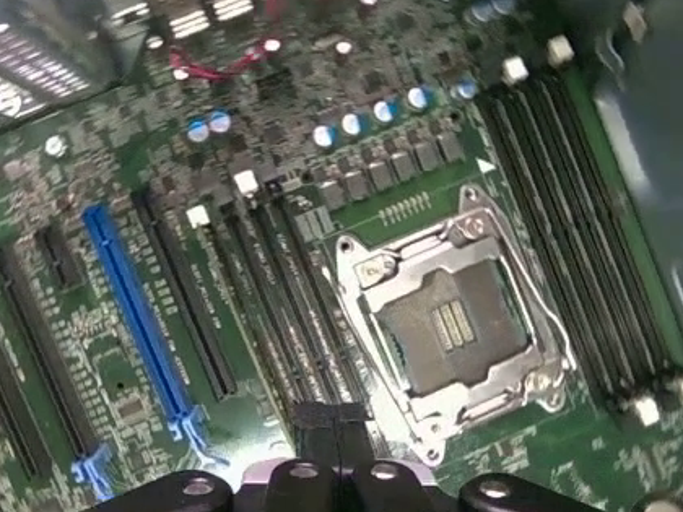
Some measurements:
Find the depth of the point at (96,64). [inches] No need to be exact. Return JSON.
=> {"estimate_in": 9}
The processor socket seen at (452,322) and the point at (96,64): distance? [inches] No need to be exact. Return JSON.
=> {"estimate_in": 7}
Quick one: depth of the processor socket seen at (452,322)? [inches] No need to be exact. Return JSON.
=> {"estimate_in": 11}
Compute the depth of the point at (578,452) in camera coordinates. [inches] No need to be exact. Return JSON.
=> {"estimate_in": 11}
